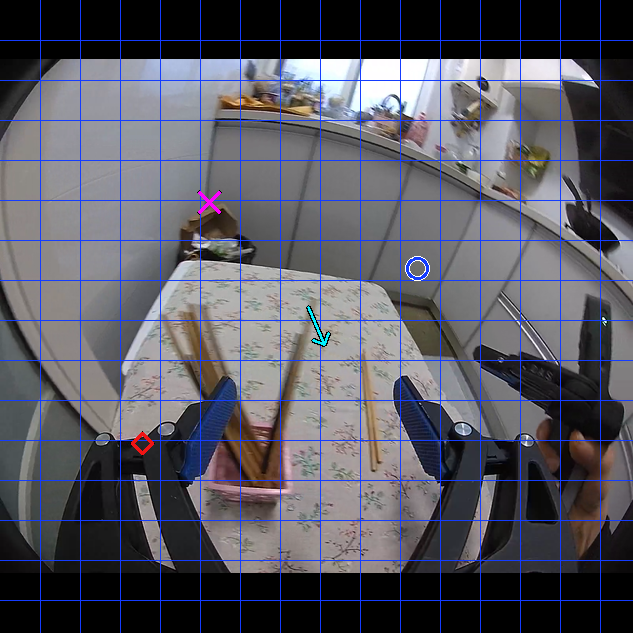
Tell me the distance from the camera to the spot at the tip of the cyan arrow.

approximately 48.3 cm

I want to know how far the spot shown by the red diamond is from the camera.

approximately 6.1 cm

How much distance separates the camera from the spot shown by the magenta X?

approximately 87.5 cm

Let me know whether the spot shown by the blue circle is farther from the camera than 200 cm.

nope

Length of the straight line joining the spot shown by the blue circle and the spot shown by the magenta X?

approximately 102.9 cm

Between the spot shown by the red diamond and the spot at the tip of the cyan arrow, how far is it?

approximately 43.0 cm

